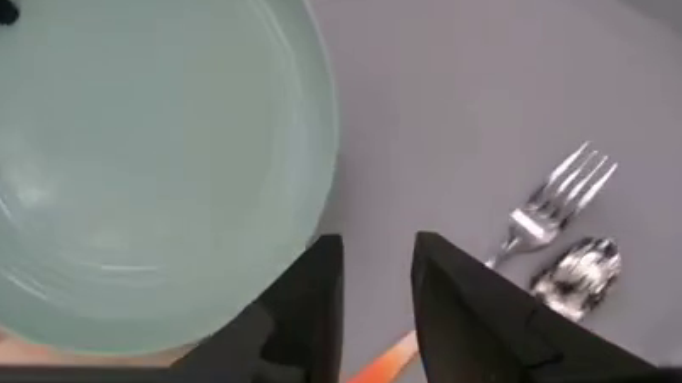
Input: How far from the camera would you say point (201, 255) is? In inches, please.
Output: 12.5 in.
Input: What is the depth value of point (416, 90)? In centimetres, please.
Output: 36.8 cm.
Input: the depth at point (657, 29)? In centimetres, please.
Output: 35.0 cm.
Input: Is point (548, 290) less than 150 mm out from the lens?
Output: No.
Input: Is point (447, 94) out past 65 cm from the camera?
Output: No.
